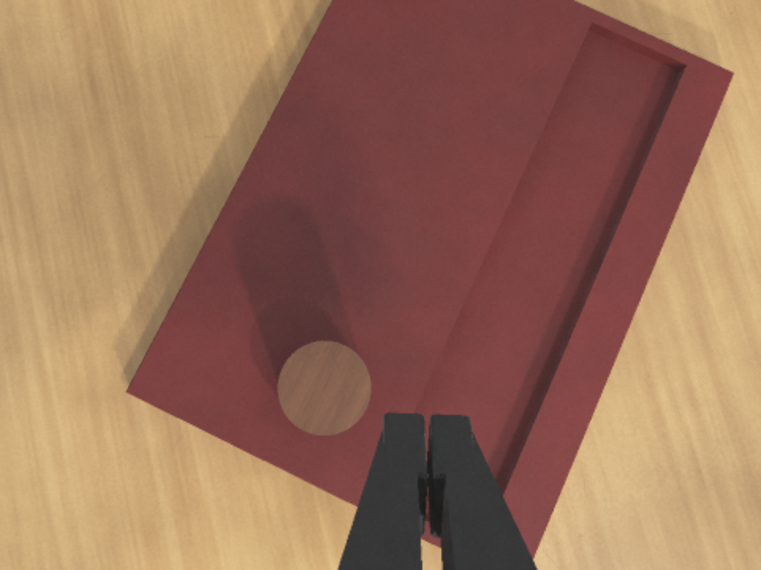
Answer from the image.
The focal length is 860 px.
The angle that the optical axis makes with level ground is 82°.
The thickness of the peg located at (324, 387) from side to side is 2.8 centimeters.
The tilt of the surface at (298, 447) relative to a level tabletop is 0°.
